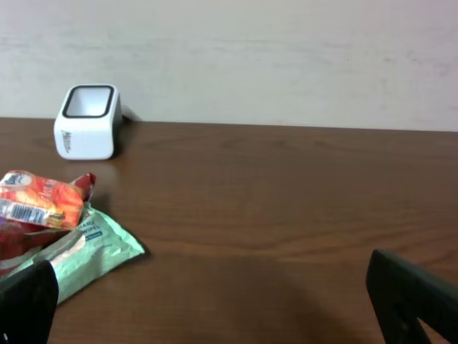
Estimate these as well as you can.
Reading the photo right to left like a line of Arabic text, do you come to the barcode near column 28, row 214 before or after the photo's centre?

after

Leave the leftmost of the two items and take the other. Which one gets taken, the barcode or the green packet near column 97, row 247?

the green packet

Coming at the green packet near column 97, row 247 from the side nearest the gripper: is that from the right or left in the image?

right

